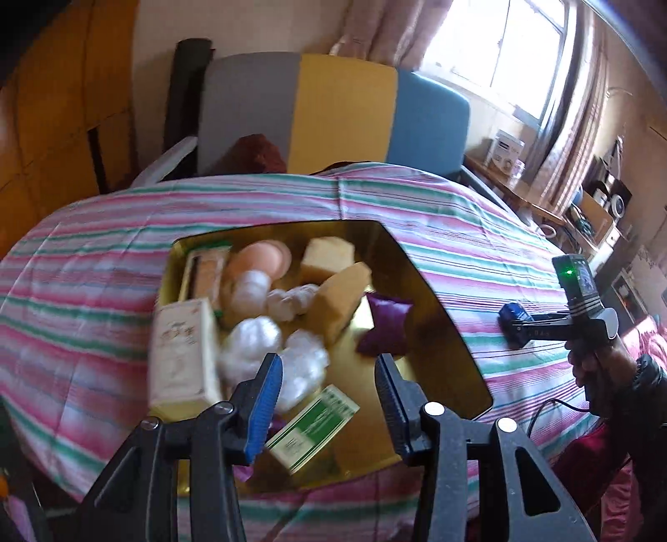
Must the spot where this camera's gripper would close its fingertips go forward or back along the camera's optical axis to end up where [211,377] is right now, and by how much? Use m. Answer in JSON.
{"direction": "forward", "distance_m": 0.045}

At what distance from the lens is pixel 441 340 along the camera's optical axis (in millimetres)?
247

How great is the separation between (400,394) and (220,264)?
25.3cm

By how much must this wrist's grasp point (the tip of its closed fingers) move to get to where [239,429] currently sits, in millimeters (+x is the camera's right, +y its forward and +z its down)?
(-29, -59, 10)

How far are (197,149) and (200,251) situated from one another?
821 millimetres

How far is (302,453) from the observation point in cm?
15.6

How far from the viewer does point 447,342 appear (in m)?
0.239

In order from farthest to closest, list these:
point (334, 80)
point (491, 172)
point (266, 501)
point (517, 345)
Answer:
point (491, 172) > point (334, 80) > point (517, 345) > point (266, 501)

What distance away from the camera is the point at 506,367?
0.270 metres

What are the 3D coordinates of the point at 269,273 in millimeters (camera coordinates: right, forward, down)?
(-61, 264, -18)

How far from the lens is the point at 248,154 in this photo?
2.580 ft

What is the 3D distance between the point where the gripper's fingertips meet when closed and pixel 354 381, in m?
0.124

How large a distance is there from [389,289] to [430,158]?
879 millimetres

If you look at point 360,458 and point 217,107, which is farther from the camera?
point 217,107

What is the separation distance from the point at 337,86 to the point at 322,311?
929 millimetres

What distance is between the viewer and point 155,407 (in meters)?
0.144

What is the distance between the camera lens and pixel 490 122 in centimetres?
103.6

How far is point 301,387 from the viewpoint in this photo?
0.189 meters

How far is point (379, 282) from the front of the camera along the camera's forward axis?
0.334 meters

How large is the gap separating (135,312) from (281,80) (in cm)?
91.8

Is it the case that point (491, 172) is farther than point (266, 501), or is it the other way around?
point (491, 172)

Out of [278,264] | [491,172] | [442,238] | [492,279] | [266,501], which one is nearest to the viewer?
[266,501]

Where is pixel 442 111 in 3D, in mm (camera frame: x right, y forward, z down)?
(482, 800, -750)

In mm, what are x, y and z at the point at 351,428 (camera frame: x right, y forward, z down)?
(21, 206, 123)

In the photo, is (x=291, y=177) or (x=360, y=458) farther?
(x=291, y=177)

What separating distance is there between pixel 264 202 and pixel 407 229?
0.862ft

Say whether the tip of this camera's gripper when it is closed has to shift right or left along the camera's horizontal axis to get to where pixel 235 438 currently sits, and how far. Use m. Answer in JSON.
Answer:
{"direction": "left", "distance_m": 0.029}
